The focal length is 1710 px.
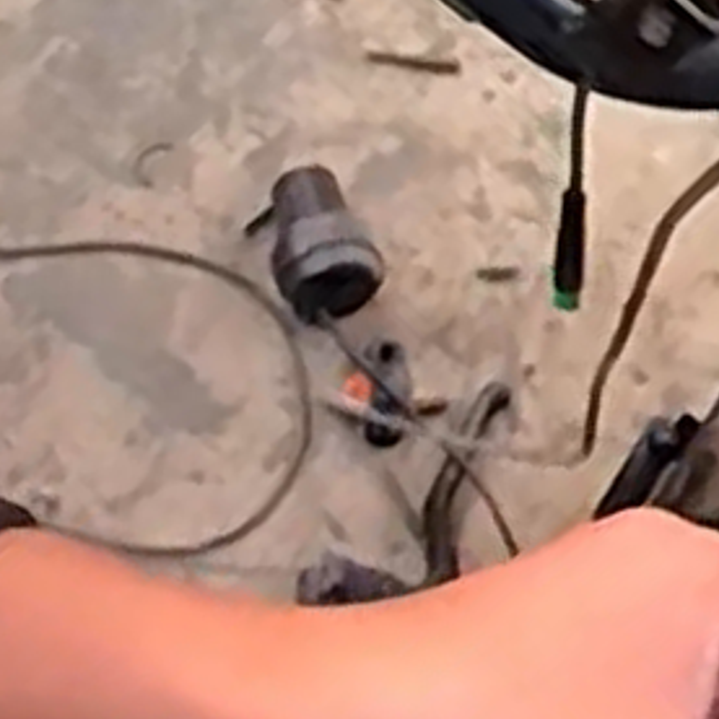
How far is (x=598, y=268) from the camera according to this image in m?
0.87

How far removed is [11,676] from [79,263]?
1.883ft

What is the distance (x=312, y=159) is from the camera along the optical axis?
876 millimetres

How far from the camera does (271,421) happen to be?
0.82m

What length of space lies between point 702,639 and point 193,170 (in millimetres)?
604

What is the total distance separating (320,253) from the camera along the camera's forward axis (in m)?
0.80

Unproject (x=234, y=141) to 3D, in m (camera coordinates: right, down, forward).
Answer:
(-0.064, -0.112, 0.873)

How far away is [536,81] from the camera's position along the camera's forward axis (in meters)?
0.90

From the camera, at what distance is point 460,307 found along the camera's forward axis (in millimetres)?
861

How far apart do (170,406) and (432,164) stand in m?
0.19

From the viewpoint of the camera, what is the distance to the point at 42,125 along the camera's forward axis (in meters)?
0.87

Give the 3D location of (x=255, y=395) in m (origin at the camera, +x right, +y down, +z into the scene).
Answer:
(-0.050, 0.017, 0.824)

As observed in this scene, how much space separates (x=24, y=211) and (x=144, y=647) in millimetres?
596

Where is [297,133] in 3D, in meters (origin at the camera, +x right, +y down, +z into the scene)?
(-0.032, -0.117, 0.883)

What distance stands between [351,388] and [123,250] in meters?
0.13

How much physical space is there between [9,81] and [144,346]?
164 millimetres

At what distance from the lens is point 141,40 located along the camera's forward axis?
899 millimetres

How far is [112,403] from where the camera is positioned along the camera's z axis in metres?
0.82
